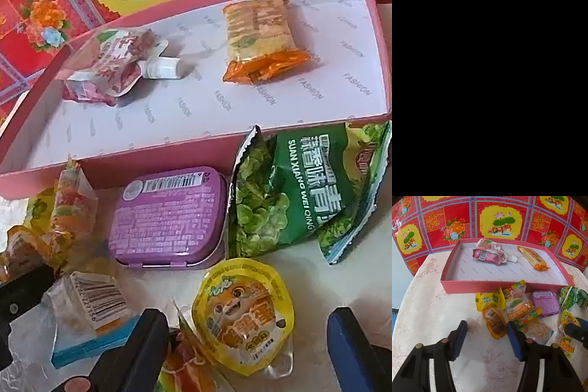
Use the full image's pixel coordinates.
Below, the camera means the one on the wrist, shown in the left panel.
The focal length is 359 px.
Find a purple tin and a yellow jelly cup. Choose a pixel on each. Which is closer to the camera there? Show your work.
Purple tin: pixel (168, 215), depth ~ 15.1 cm
Yellow jelly cup: pixel (246, 316), depth ~ 11.7 cm
Compare the depths: 11.7 < 15.1
Closer to the camera: yellow jelly cup
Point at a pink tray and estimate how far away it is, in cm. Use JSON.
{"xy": [156, 159], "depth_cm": 16.2}
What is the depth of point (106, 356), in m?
0.086
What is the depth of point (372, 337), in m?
0.116
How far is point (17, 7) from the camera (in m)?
0.246
